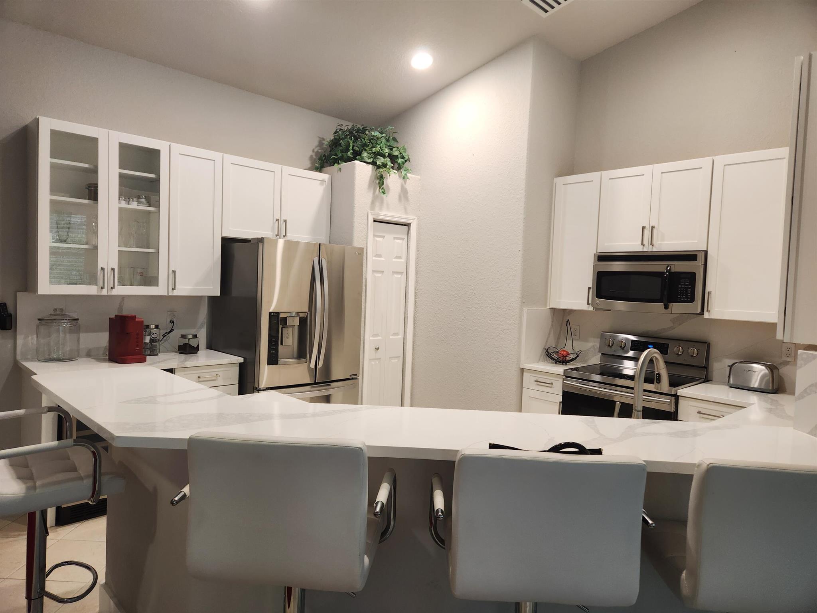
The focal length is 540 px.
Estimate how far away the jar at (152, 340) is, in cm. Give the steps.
Edge pixels: (151, 324), (151, 356)
Real size ~ 23.1 cm
Apparent size = 356 - 324 = 32 px
Depth = focal length * real size / apparent size = 540 * 23.1 / 32 = 389.8 cm
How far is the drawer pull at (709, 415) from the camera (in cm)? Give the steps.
Edge pixels: (696, 412), (721, 417)
Real size ~ 15.6 cm
Apparent size = sqrt((721 - 696)**2 + (417 - 412)**2) = 25 px
Depth = focal length * real size / apparent size = 540 * 15.6 / 25 = 337.0 cm
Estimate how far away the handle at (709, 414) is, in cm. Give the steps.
Edge pixels: (696, 414), (724, 414)
Real size ~ 16.7 cm
Apparent size = 724 - 696 = 28 px
Depth = focal length * real size / apparent size = 540 * 16.7 / 28 = 322.1 cm
